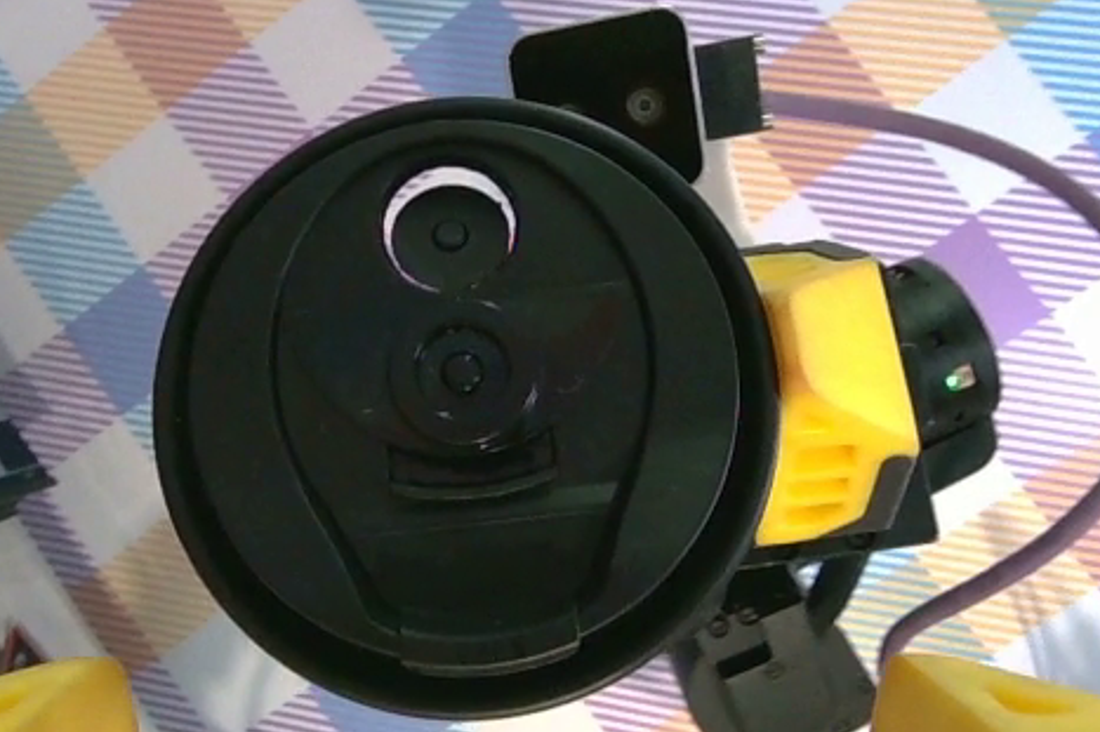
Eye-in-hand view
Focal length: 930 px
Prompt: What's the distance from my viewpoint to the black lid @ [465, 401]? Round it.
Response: 0.12 meters

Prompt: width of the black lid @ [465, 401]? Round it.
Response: 0.08 meters

